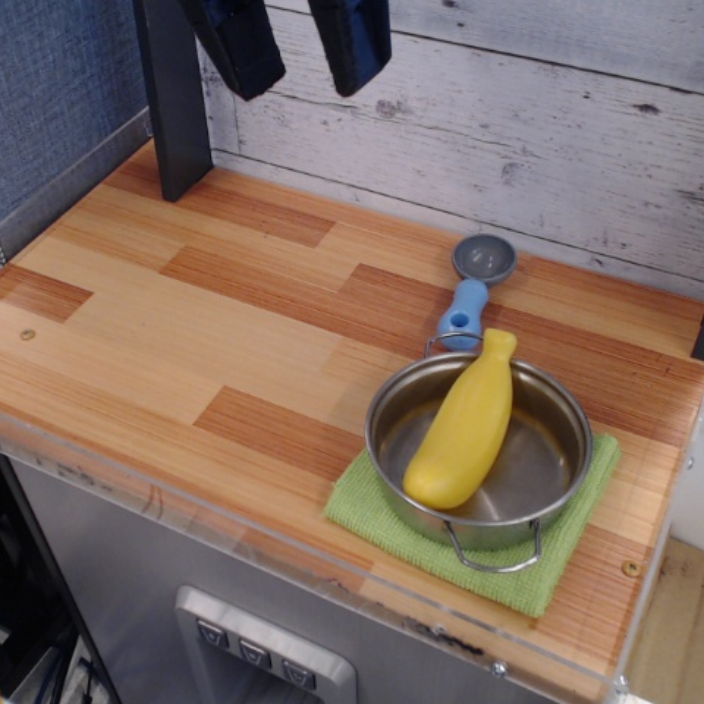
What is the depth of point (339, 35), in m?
0.31
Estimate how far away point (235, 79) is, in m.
0.36
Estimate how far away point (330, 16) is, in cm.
30.7
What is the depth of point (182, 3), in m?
0.34
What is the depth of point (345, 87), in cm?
32.7
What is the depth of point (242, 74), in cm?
35.9
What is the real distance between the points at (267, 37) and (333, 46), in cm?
6.1
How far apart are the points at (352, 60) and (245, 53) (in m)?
0.06
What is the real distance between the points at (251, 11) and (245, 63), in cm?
2.1
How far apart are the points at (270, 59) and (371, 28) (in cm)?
5.7
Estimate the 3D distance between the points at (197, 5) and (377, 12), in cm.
7.1
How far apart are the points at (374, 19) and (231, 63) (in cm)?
6.2
